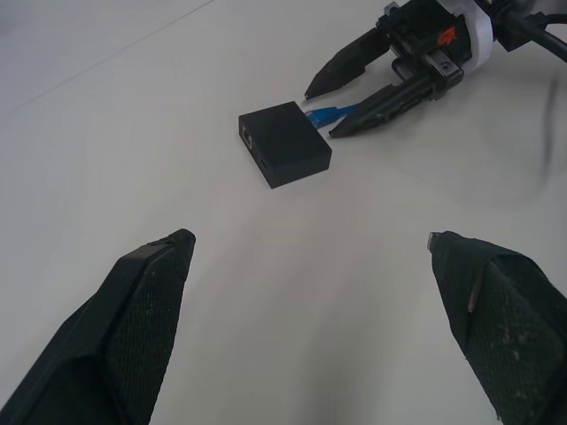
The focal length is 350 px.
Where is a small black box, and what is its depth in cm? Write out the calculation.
Location: (284, 143)
Edge pixels: (252, 153), (316, 131)
Size in pixels = √((316 − 252)² + (153 − 131)²) = 68 px
True size ≈ 4.7 cm
Depth = focal length × true size / size in pixels = 350 × 4.7 / 68 = 24.2 cm
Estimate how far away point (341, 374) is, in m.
0.17
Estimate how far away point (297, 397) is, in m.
0.16
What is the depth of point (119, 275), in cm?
7.0
